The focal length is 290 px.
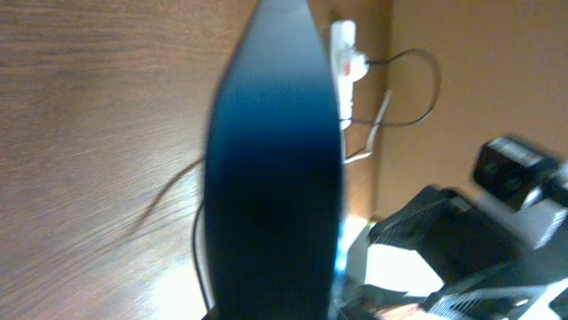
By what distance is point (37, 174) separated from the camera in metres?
0.210

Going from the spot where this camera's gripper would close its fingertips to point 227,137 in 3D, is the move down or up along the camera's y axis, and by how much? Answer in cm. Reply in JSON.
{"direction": "up", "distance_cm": 4.0}

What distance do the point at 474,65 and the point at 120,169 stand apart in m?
0.861

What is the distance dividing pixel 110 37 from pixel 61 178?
119mm

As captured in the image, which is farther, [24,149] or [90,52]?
[90,52]

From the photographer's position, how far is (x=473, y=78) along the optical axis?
2.510ft

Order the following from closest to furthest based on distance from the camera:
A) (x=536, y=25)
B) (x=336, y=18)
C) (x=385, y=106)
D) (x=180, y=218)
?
(x=180, y=218) < (x=336, y=18) < (x=536, y=25) < (x=385, y=106)

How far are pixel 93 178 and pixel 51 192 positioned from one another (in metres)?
0.030

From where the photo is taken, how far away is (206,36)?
312mm

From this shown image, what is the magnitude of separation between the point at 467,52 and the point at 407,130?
0.257m

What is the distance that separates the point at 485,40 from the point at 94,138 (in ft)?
2.903

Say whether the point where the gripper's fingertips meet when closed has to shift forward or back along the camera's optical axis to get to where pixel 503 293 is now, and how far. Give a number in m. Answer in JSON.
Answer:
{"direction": "forward", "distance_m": 0.085}

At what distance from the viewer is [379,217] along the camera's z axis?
102.1 cm

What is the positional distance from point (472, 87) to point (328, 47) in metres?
0.480

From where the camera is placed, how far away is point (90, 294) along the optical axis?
255 millimetres

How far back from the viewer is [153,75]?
0.888 feet

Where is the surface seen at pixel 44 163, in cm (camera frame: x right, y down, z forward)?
(-17.8, 0.2, 21.2)

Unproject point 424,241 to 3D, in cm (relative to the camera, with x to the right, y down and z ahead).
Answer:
(12.6, 7.2, 25.8)

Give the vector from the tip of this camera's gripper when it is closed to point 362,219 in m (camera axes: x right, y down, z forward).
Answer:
(0.247, 0.150, 0.818)

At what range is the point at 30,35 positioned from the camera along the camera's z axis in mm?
194

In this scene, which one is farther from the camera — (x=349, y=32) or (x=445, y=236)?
(x=349, y=32)

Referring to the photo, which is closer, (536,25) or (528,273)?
(528,273)

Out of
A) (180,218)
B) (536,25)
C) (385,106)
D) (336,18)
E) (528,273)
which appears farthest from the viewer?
(385,106)

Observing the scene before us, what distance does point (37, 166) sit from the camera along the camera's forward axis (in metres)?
0.209

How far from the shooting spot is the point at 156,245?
0.303 m

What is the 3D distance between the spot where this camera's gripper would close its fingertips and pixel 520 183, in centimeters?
19.7

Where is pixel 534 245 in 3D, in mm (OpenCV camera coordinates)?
(179, 61, 205)
